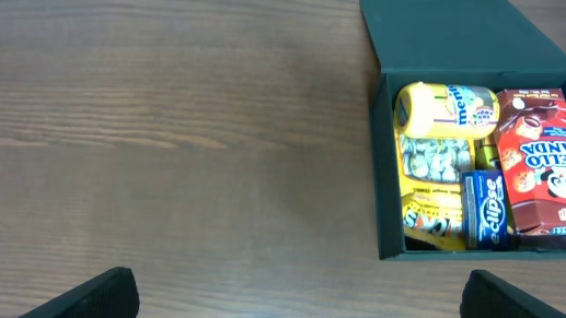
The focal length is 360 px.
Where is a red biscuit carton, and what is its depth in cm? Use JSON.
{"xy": [552, 193], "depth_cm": 31.2}
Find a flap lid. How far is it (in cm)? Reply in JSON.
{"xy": [445, 24], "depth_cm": 42.8}
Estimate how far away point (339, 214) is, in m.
0.392
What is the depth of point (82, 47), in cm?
46.9
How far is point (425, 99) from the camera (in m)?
0.343
